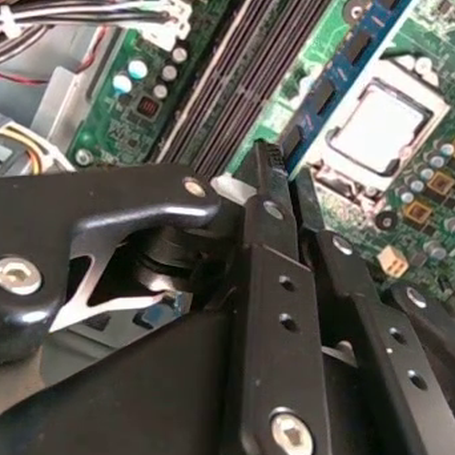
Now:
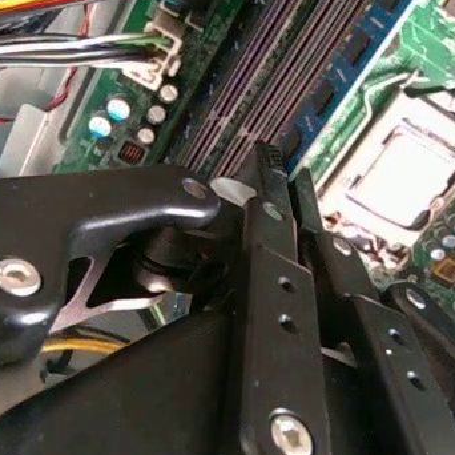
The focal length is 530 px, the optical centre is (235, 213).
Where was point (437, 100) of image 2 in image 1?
[402, 62]
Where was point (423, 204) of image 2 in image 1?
[394, 152]
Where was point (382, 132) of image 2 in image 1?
[357, 89]
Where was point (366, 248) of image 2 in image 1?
[346, 193]
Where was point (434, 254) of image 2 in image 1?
[404, 197]
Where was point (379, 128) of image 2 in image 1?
[355, 86]
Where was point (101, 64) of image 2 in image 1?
[127, 25]
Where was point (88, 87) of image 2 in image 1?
[111, 52]
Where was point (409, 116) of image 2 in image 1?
[379, 75]
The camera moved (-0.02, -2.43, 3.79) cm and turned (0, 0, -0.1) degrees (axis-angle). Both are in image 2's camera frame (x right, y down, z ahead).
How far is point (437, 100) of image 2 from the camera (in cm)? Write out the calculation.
In image 1: (402, 62)
Lens distortion: small
Corrected for the turn = (402, 62) rotated by (0, 0, 0.1) degrees = (402, 62)
Shift in y = 62 - 100 = -38 px
Pixels from centre = 62 - 213 = -151 px
Depth = (focal length * move down - pixels from centre * move ahead) / shift = (530 * (-2.43) - (-151) * 3.79) / (-38) = (-1287.9 - (-572.29)) / (-38) = -715.61 / (-38) = 18.8 cm
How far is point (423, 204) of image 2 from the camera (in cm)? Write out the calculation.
In image 1: (394, 152)
Lens distortion: small
Corrected for the turn = (394, 152) rotated by (0, 0, 0.1) degrees = (394, 152)
Shift in y = 152 - 204 = -52 px
Pixels from centre = 152 - 213 = -61 px
Depth = (focal length * move down - pixels from centre * move ahead) / shift = (530 * (-2.43) - (-61) * 3.79) / (-52) = (-1287.9 - (-231.19)) / (-52) = -1056.71 / (-52) = 20.3 cm
